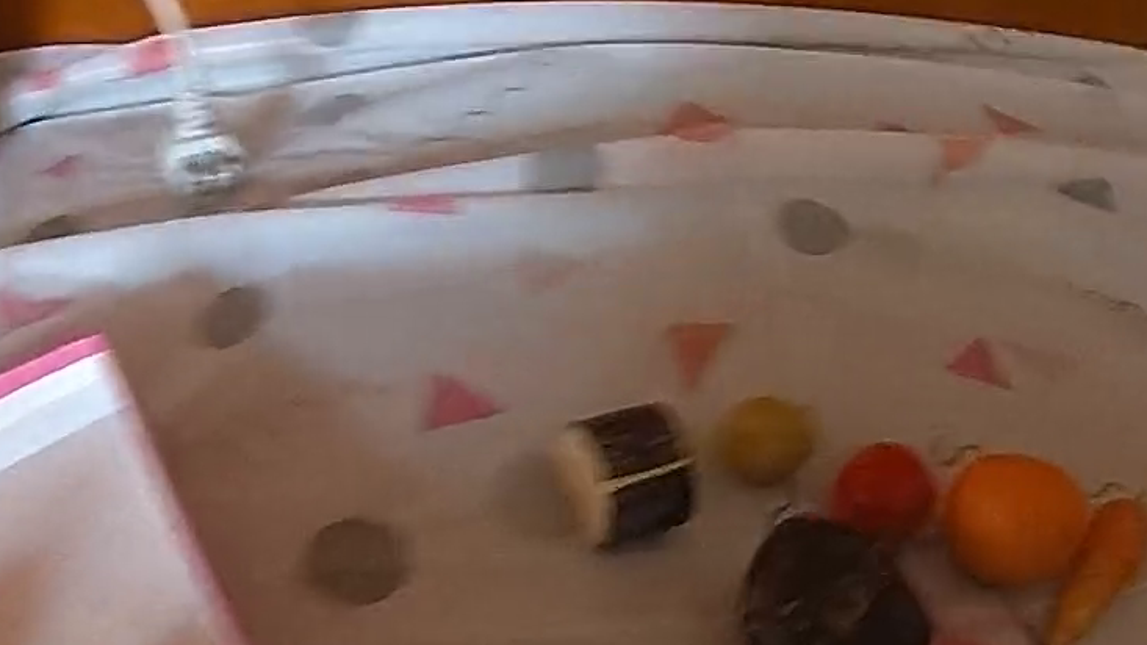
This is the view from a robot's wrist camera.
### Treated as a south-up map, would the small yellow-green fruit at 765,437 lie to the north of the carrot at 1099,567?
no

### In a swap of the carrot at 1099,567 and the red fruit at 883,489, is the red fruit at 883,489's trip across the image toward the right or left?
right

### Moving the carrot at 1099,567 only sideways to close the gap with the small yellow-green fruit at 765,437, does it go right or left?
left

